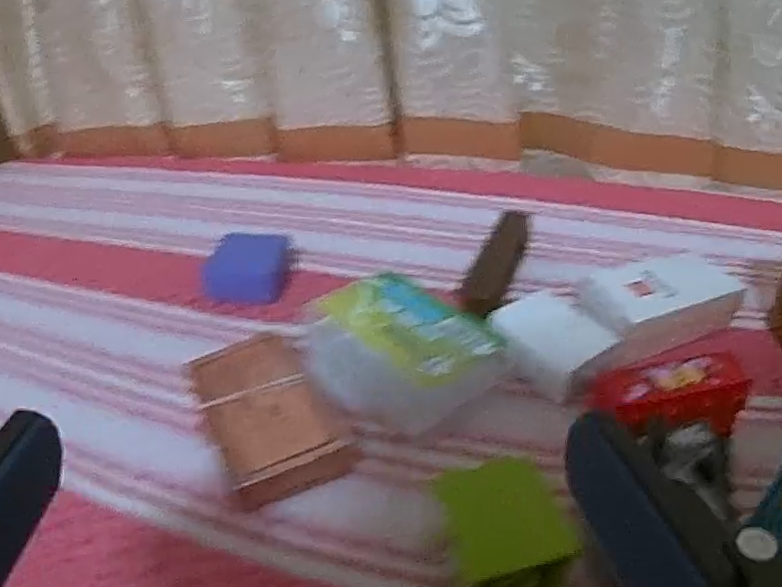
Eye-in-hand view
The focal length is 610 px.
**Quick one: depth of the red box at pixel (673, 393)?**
178 millimetres.

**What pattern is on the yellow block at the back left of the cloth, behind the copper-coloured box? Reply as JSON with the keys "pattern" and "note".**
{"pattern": null, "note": "The block at the back left is blue, not yellow, and it looks plain."}

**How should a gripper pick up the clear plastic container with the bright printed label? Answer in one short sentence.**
Grip it gently by its sides so the thin plastic isn't crushed.

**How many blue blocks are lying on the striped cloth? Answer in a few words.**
Just one

